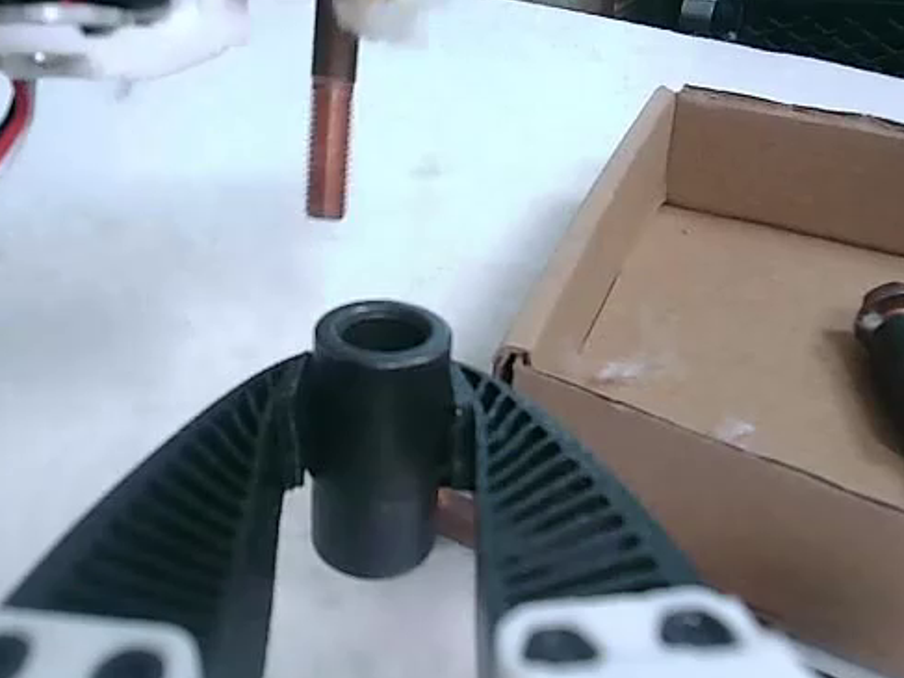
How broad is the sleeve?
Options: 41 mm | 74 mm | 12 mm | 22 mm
22 mm
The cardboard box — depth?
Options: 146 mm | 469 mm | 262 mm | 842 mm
146 mm
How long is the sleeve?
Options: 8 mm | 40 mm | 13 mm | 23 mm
40 mm
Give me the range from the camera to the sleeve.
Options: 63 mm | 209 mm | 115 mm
115 mm
